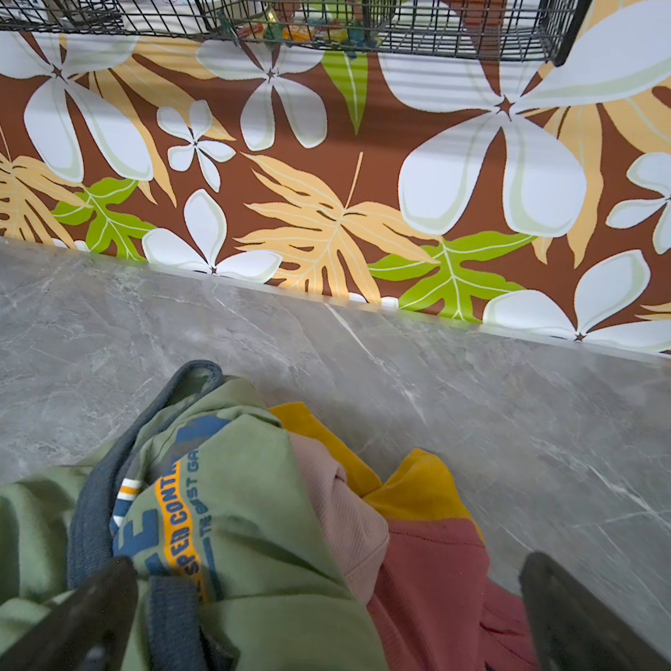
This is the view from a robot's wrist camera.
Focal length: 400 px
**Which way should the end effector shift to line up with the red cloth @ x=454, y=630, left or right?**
right

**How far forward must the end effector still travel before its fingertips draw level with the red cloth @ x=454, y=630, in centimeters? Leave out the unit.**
6.4

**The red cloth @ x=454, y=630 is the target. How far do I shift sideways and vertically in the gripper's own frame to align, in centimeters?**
7.0 to the right; 13.3 down

